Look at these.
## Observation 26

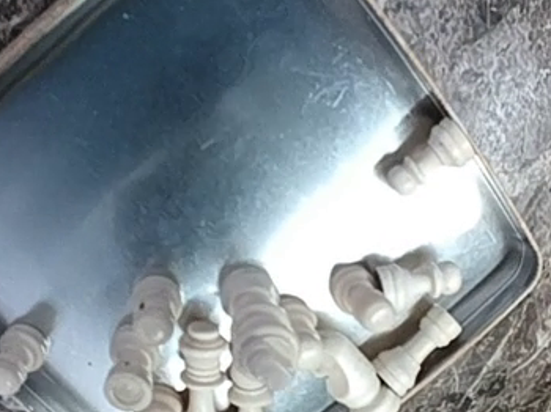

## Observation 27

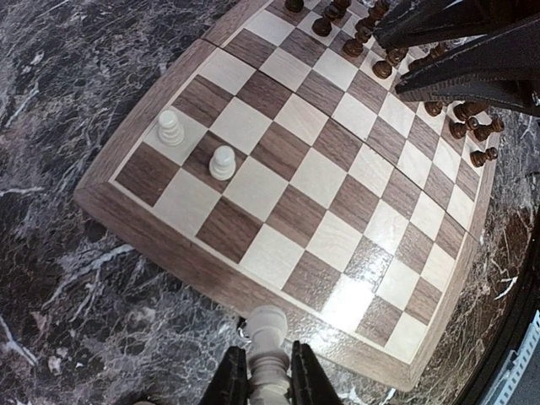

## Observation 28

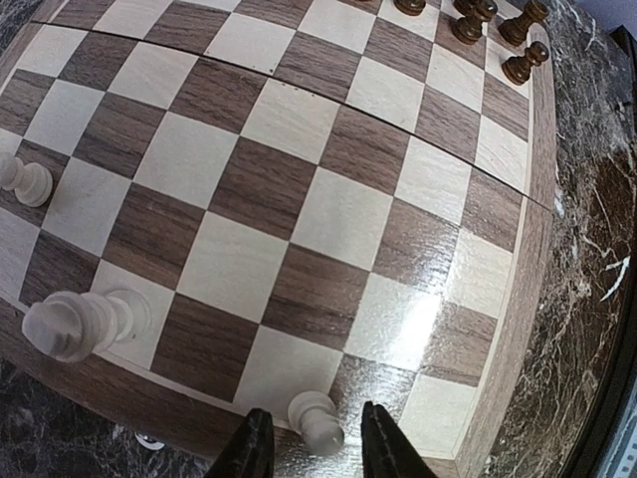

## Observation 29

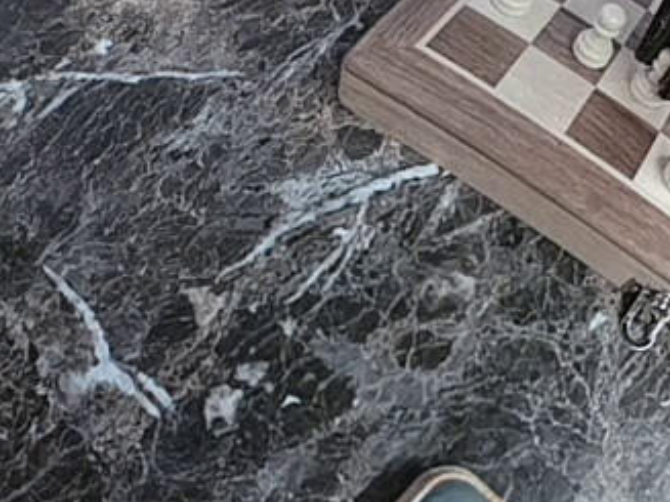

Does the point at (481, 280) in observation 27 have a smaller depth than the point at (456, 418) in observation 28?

no

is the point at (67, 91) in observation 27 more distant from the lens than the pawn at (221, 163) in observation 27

yes

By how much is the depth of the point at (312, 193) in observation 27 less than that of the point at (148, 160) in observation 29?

7.5cm

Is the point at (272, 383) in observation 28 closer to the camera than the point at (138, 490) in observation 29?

yes

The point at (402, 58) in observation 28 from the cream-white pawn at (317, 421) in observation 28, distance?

15.0cm

